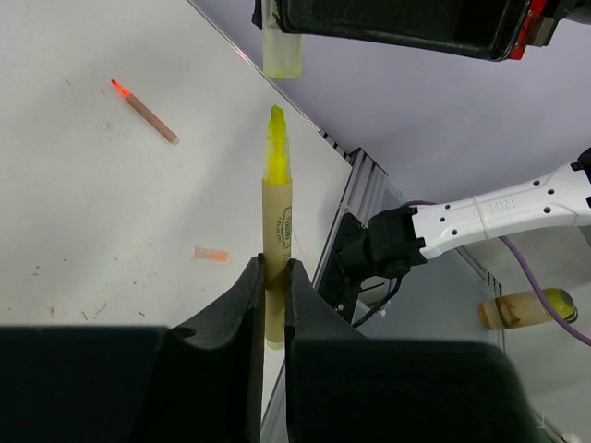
Prompt: Looking at the picture, is the orange-tipped pen at pixel (130, 97) down or up from the yellow pen at pixel (278, 171)? Just say which.
Response: up

Prompt: Answer right or left: where is the yellow pen at pixel (278, 171) relative to the orange-tipped pen at pixel (130, 97) in the photo?
Response: right

Prompt: Relative to the orange-tipped pen at pixel (130, 97), is the yellow pen at pixel (278, 171) farther from or closer to the camera?
Response: closer

